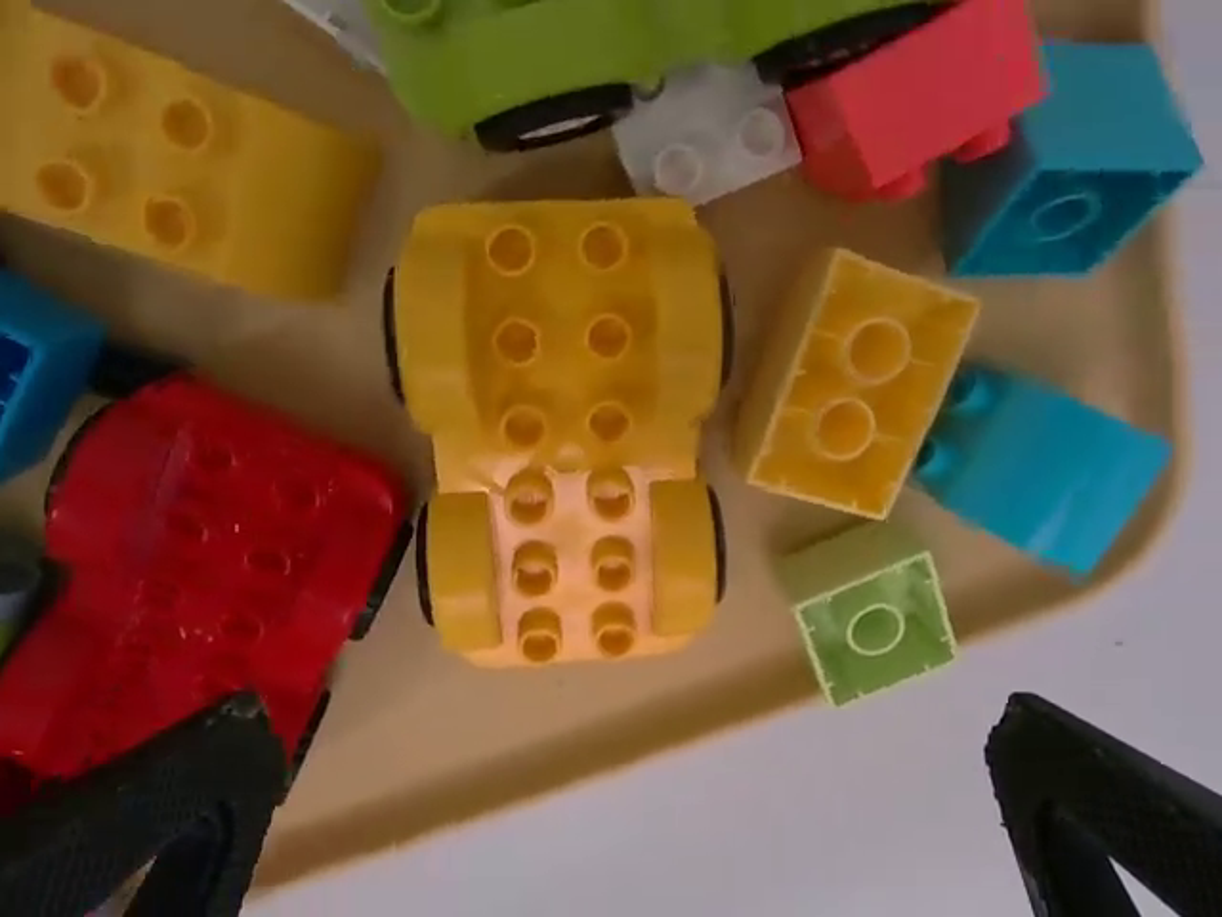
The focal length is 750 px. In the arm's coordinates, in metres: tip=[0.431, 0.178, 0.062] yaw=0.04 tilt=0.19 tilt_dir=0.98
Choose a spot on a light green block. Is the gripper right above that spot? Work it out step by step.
Light green block: pixel (863, 591)
Where the gripper would land: (597, 550)
Error right in the picture ≈ 0.059 m
Error up in the picture ≈ -0.015 m
Picture right, in the arm's axes = (cos(yaw), sin(yaw)) = (cos(0.04), sin(0.04)) = (0.999, 0.040)
Picture up, in the arm's axes = (-sin(yaw), cos(yaw)) = (-0.040, 0.999)
Move = error right × picture right + error up × picture up = 0.059 × (0.999, 0.040) + (-0.015) × (-0.040, 0.999) = (0.060, -0.013) m
Goal = tip + move = (0.431, 0.178) + (0.060, -0.013) = (0.491, 0.165) m
Length of the move = √(0.060² + (-0.013)²) = 0.061 m
Lined up (within 0.02 m)? 0.061 ≥ 0.02, so no
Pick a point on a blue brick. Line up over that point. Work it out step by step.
Blue brick: pixel (1100, 153)
Where the gripper would land: (597, 550)
Error right in the picture ≈ 0.088 m
Error up in the picture ≈ 0.075 m
Picture right, in the arm's axes = (cos(yaw), sin(yaw)) = (cos(0.04), sin(0.04)) = (0.999, 0.040)
Picture up, in the arm's axes = (-sin(yaw), cos(yaw)) = (-0.040, 0.999)
Move = error right × picture right + error up × picture up = 0.088 × (0.999, 0.040) + 0.075 × (-0.040, 0.999) = (0.085, 0.078) m
Goal = tip + move = (0.431, 0.178) + (0.085, 0.078) = (0.516, 0.256) m
Length of the move = √(0.085² + 0.078²) = 0.115 m
Lined up already (within 0.02 m)? 0.115 ≥ 0.02, so no
